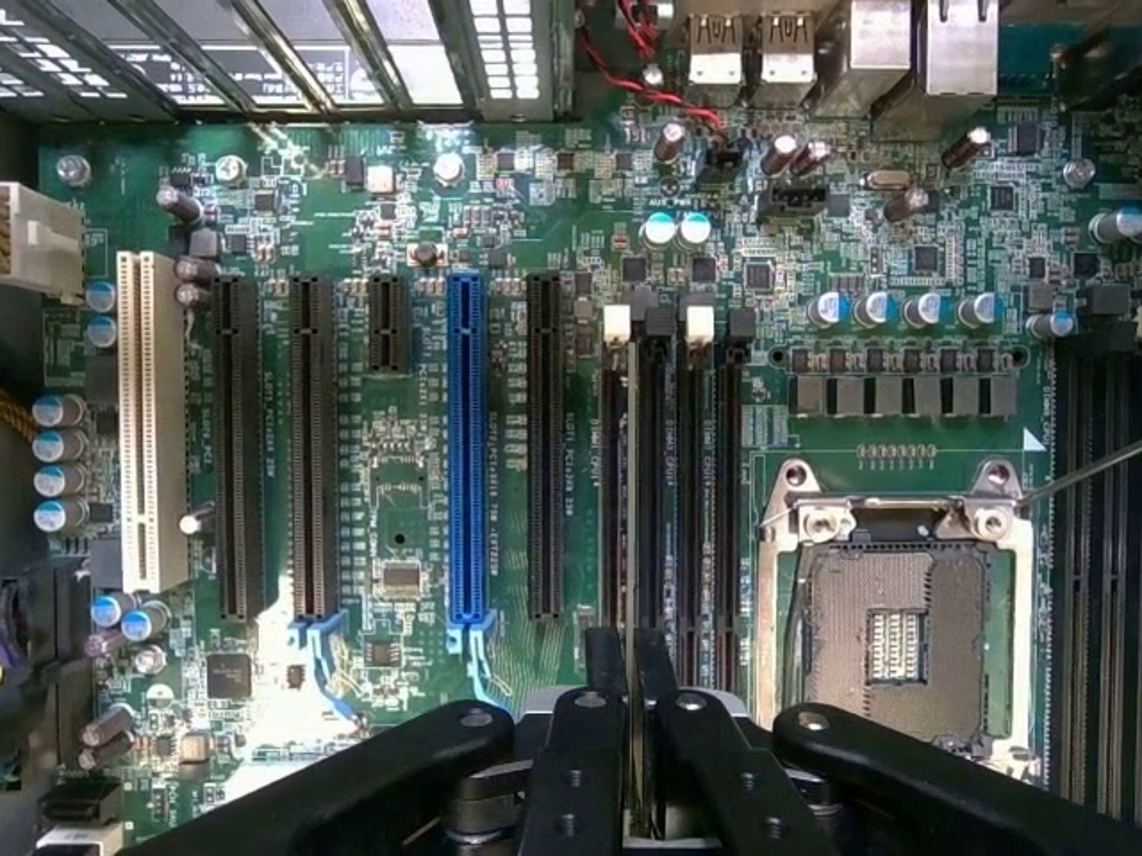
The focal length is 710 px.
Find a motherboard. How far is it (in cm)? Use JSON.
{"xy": [422, 402], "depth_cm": 18.9}
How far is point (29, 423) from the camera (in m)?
0.183
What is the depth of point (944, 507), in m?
0.186
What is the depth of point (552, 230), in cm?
18.8
